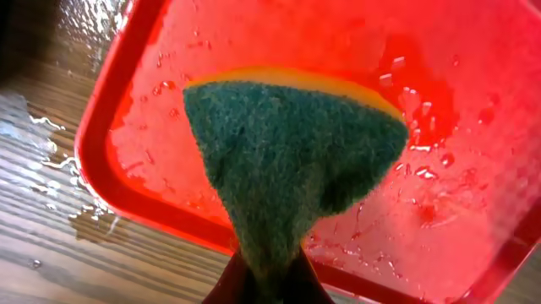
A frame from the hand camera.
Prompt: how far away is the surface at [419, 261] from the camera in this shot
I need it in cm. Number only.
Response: 27.0

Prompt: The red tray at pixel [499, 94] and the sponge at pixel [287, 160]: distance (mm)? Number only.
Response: 261

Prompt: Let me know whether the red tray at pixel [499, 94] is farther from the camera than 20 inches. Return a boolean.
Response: False

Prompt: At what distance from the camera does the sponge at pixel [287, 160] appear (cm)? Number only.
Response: 6.7

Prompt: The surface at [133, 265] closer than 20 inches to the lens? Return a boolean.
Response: True

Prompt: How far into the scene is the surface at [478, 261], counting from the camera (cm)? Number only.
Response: 28.3

